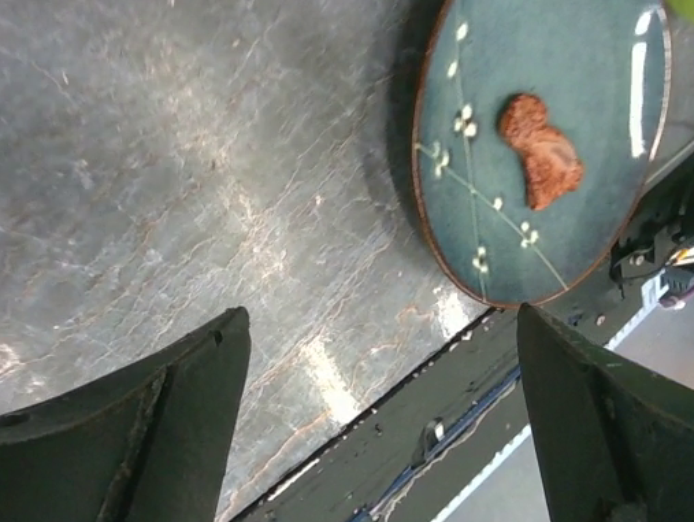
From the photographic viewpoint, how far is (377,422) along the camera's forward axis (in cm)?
30.6

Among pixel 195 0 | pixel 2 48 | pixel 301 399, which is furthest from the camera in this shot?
pixel 301 399

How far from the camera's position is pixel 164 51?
0.192 meters

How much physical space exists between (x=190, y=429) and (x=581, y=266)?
0.293m

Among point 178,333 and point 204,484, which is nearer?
point 204,484

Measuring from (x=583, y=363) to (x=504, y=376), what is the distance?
27.8 cm

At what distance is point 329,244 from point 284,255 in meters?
0.023

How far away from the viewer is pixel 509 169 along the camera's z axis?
0.974 feet

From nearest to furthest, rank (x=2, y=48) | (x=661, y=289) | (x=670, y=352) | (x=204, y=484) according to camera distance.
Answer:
(x=204, y=484) → (x=2, y=48) → (x=661, y=289) → (x=670, y=352)

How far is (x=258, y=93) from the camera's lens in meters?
0.214

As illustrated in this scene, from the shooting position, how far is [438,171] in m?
0.255

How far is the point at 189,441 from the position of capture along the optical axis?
0.106m

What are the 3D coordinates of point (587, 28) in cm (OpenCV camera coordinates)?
(13.9, -13.5, 29.6)

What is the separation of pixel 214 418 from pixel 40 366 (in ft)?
0.380

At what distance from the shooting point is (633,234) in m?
0.386

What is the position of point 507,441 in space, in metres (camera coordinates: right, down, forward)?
(0.116, 0.131, 0.383)

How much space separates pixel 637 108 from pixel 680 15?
0.241 feet

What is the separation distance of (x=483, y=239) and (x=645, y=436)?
226 millimetres

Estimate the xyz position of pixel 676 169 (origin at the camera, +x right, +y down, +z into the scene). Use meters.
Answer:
(0.265, -0.074, 0.408)

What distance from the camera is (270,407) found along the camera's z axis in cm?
26.4

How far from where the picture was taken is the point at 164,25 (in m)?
0.190

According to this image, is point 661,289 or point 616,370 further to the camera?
point 661,289
